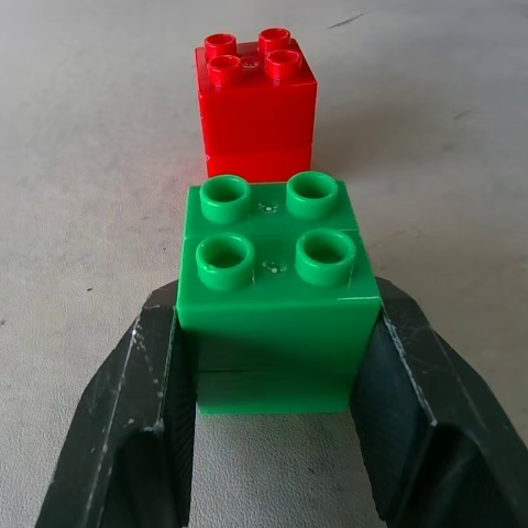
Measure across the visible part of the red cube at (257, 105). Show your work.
Real span ≈ 3.0 cm
Edges: (199, 110), (316, 101)
Apparent span = √((316 - 199)² + (110 - 101)²) = 117 px
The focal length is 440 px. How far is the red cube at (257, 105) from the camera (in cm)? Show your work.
Depth = focal length · real span / apparent span = 440 · 3.0 / 117 = 11.3 cm
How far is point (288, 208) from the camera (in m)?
0.086
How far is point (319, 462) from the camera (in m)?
0.078
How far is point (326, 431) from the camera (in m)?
0.079
